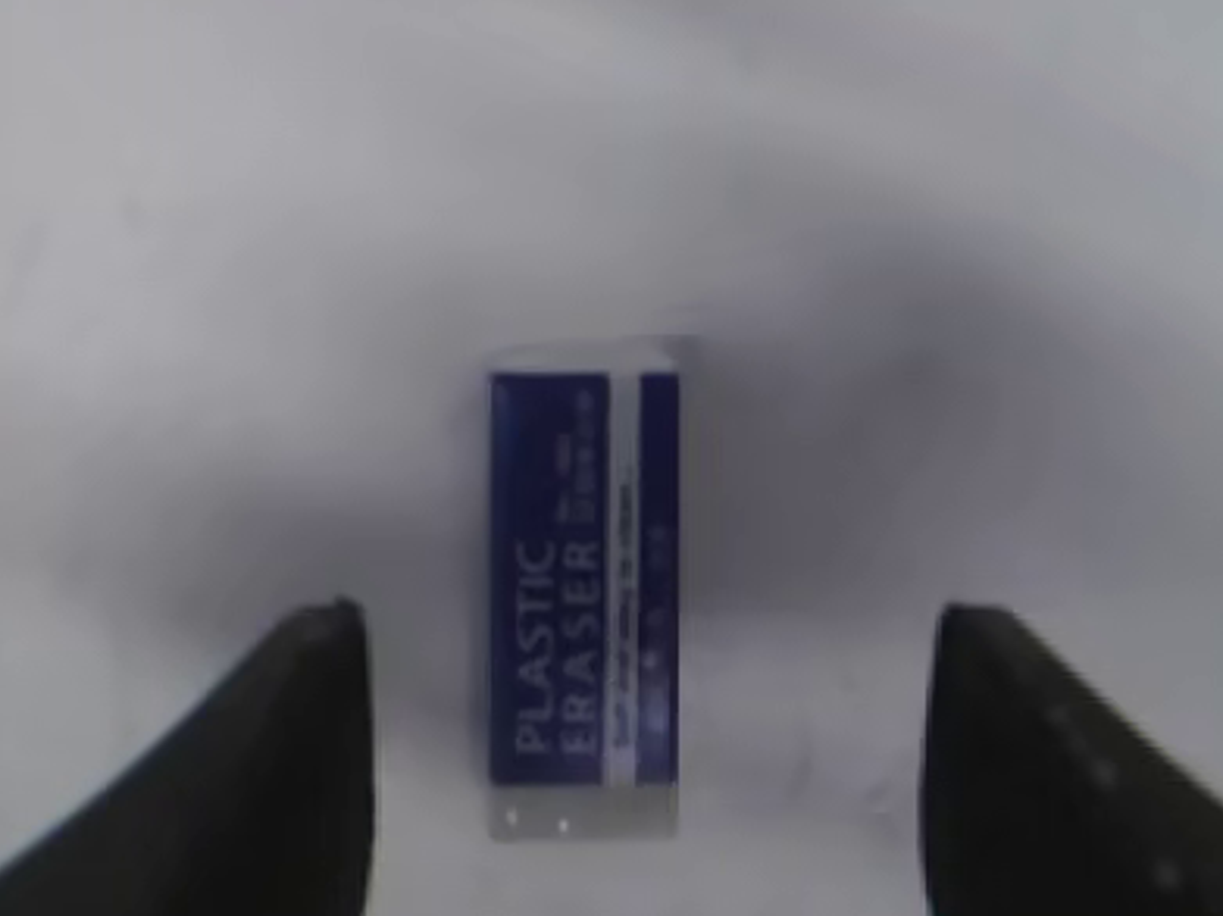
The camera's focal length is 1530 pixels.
Judging by the image, how wide do you think the eraser near (589, 583) is? 19 millimetres
From this vantage point, how far off is the eraser near (589, 583)? 155 millimetres
